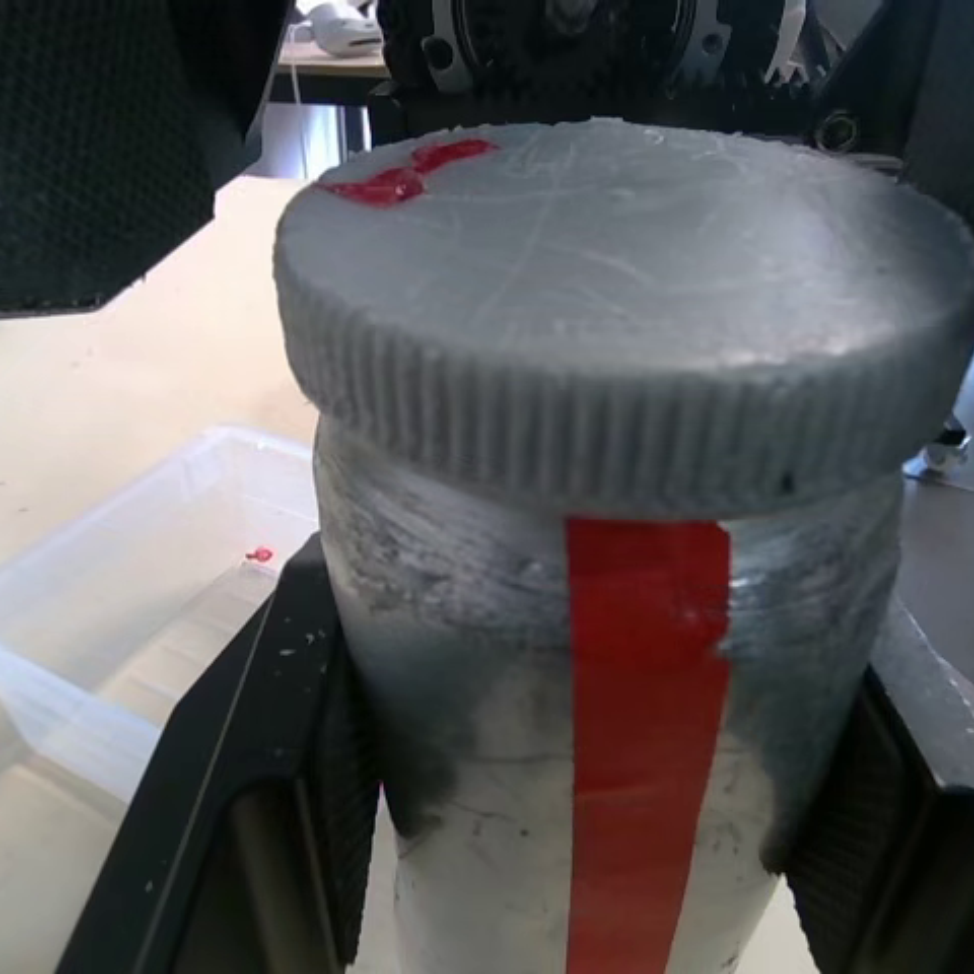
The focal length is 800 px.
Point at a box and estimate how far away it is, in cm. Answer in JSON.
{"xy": [122, 630], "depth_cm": 23.7}
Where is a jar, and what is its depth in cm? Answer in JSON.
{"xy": [628, 668], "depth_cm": 5.5}
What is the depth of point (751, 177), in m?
0.065
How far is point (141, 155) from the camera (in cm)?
6.1
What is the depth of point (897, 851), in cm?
6.1
